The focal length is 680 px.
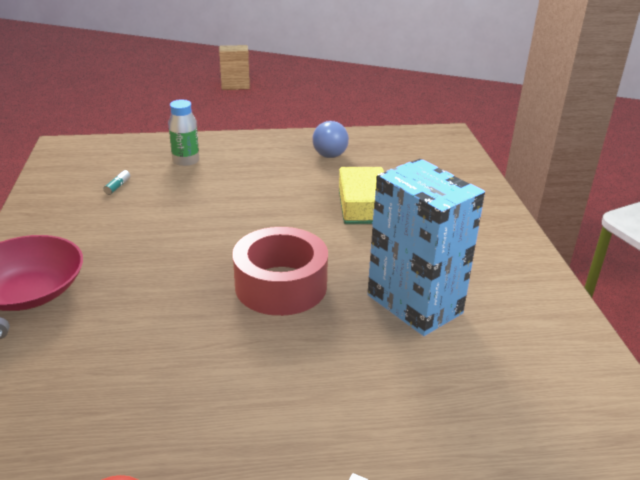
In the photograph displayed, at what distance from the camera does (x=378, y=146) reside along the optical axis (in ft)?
3.654

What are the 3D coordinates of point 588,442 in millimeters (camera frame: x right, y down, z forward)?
(243, 183, 612)

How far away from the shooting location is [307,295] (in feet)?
2.452

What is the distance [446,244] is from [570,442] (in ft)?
0.701

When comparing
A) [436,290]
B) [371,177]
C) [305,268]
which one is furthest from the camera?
[371,177]

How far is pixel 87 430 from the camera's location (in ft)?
2.006

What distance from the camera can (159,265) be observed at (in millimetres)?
824

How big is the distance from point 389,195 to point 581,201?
1685mm

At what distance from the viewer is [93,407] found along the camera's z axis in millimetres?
634

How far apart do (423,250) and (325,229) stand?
0.797 feet

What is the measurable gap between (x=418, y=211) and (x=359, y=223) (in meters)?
0.249

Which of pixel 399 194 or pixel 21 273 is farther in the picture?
pixel 21 273

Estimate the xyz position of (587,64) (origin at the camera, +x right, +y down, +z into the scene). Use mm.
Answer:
(760, -499, 1923)

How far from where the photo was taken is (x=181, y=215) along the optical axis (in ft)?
3.024

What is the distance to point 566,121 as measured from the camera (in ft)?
6.618

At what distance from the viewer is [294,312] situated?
0.752 m

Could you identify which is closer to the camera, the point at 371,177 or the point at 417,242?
the point at 417,242
